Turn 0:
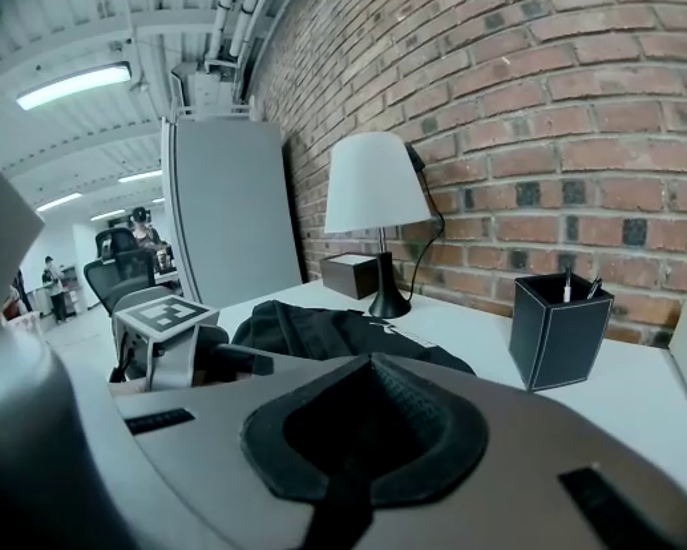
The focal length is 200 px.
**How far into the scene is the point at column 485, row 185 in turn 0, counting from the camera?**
around 11.5in

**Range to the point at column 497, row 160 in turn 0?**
around 10.1in

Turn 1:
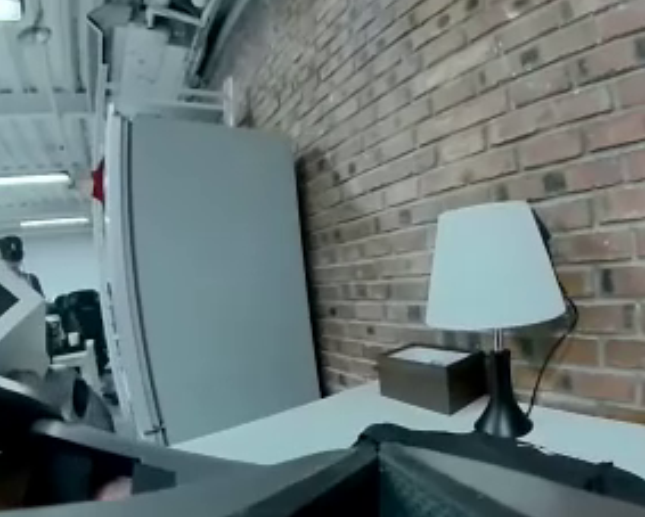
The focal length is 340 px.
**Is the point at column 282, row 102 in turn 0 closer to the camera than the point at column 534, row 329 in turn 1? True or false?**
false

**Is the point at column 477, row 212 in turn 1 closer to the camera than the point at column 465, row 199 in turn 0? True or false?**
false

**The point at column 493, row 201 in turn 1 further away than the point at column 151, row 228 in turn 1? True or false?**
false

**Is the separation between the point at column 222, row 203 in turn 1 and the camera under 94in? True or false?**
true

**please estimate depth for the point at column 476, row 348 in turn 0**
around 10.5in

